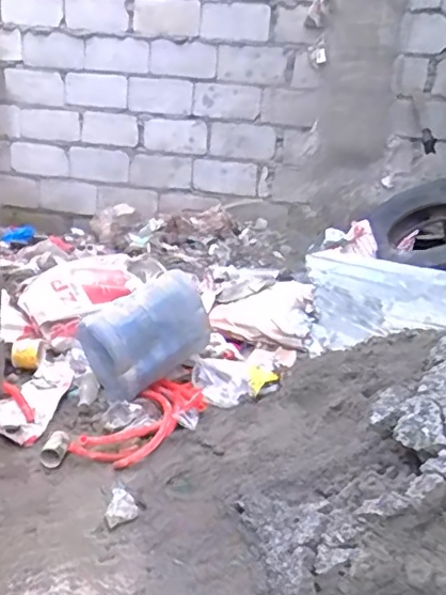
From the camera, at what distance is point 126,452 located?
146.2 cm

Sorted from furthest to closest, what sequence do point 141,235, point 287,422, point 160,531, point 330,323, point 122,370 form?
point 141,235 → point 330,323 → point 122,370 → point 287,422 → point 160,531

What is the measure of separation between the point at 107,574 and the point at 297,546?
36.6cm

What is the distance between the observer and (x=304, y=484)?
1210 millimetres

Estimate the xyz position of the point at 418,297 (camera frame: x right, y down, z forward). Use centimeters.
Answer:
(67.8, 0.1, 211.7)

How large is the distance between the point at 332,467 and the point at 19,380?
91.6 centimetres

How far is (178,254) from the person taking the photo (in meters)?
2.78

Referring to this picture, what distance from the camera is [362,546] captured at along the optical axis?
3.114 ft

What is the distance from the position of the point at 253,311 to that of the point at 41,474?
847mm

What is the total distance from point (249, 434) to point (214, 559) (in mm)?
370

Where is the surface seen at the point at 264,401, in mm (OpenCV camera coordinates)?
(107, 271, 1571)

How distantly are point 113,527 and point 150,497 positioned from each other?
117 millimetres

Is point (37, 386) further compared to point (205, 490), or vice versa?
point (37, 386)

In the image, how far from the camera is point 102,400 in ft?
5.44

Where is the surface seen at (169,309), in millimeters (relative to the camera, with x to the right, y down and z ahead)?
(-145, 32, 1605)

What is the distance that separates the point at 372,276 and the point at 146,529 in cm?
133.0

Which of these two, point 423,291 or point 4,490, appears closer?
point 4,490

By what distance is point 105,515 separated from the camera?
4.063 feet

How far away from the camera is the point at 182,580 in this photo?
109.0 centimetres

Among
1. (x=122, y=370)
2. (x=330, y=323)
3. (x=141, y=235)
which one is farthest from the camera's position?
(x=141, y=235)

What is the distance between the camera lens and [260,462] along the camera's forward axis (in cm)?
129.7

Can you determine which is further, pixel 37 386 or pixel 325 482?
pixel 37 386

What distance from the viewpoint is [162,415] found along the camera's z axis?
156.1 cm
